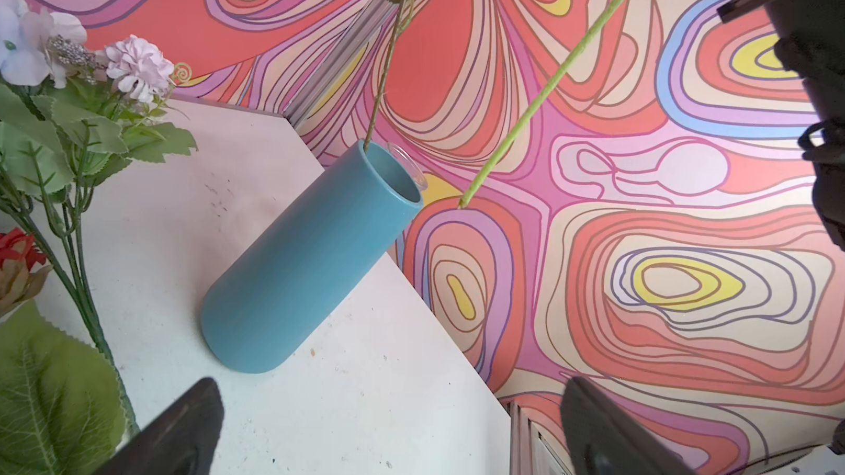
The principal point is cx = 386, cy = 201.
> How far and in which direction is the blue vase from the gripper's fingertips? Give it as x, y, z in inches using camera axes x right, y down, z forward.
(-2.1, -0.7, 6.7)
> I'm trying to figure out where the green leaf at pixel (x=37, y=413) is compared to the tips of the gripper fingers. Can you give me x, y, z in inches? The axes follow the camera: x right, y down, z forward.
(-7.0, 2.0, 3.3)
